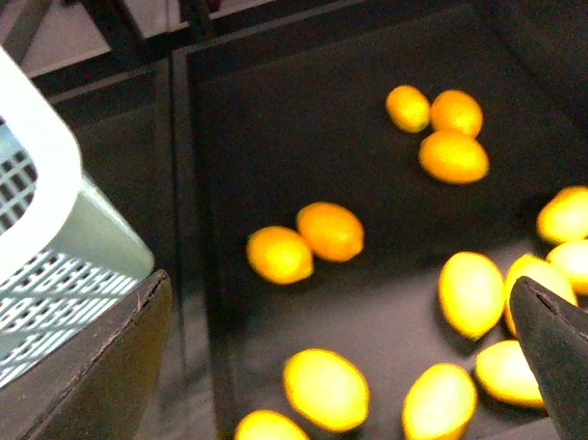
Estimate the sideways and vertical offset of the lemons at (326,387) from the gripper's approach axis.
right 0.010 m / down 0.271 m
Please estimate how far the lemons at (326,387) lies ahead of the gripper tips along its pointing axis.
0.162 m
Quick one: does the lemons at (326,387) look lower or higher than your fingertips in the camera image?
lower
